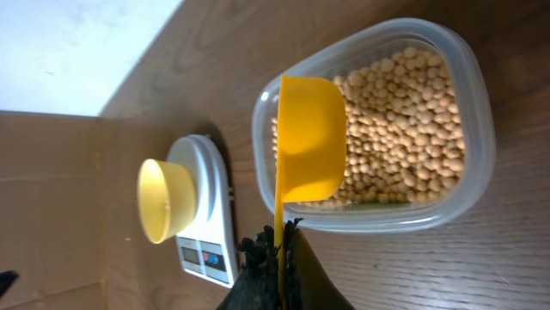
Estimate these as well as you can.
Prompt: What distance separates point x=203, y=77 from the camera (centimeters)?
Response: 45.6

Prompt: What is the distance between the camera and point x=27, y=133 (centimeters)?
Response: 92.0

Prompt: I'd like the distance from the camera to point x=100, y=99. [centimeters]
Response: 90.5

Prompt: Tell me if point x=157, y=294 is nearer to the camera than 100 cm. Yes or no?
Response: yes

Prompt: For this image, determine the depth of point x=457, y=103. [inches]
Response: 5.3

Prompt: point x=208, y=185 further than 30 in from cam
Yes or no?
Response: no

